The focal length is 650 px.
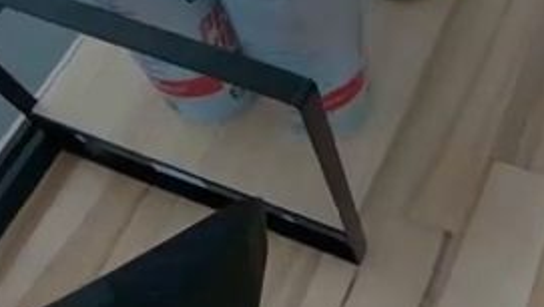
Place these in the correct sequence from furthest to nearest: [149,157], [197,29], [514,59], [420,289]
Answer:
[514,59], [149,157], [420,289], [197,29]

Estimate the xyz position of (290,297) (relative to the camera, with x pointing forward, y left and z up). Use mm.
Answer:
(359, -11, -78)

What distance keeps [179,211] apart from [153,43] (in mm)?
187

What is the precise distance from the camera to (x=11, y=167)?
42.2 centimetres

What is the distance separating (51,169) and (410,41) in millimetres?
230

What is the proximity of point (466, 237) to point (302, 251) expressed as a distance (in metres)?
0.092

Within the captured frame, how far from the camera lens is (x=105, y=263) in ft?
1.290

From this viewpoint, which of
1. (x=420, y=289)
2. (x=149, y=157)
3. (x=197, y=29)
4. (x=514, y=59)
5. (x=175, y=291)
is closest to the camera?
(x=175, y=291)

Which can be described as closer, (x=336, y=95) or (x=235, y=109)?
(x=336, y=95)

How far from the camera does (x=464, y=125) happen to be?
37.8cm

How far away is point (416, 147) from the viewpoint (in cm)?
38.0

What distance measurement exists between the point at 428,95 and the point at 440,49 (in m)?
0.035

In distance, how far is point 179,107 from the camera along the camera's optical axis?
35.0 centimetres

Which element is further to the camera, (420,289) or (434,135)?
(434,135)

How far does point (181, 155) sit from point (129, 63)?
2.85 inches

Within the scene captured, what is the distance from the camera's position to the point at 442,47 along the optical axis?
0.406 metres

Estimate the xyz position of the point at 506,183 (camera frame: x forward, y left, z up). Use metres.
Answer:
(0.357, -0.134, -0.018)

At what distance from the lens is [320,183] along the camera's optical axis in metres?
0.334

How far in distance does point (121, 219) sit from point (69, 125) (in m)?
0.061

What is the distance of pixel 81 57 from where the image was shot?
0.407m

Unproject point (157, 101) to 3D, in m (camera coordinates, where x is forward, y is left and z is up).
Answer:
(0.380, 0.061, 0.029)

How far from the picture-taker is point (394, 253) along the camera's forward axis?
35.5 centimetres
